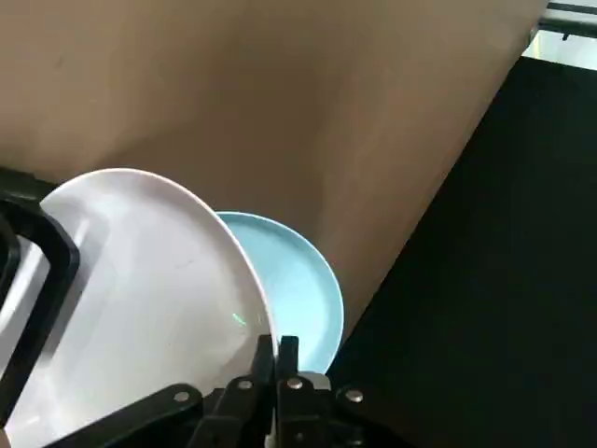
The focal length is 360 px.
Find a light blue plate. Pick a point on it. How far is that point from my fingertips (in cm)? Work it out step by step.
Where the fingertips would meet: pixel (279, 352), depth ≈ 15.6 cm
Light blue plate: pixel (299, 282), depth ≈ 28.0 cm
Ahead = object depth − fingertip depth = 28.0 − 15.6 = 12.4 cm
Right of the fingertips ≈ 0.9 cm
Down from the fingertips ≈ -1.1 cm
Straight-line distance = √(ahead² + right² + down²) = √(12.4² + 0.9² + (-1.1)²) = 12.5 cm
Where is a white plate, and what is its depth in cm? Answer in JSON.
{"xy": [164, 308], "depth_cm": 17.0}
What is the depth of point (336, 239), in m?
0.481
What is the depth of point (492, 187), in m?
0.611
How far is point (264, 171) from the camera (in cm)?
32.8
